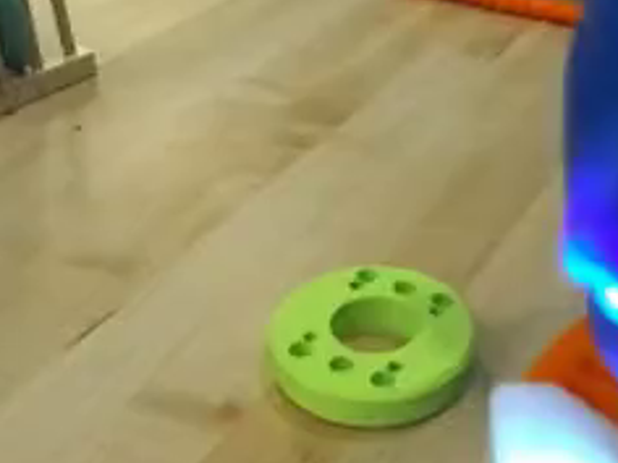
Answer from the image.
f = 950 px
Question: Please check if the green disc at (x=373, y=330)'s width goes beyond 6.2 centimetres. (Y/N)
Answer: Y

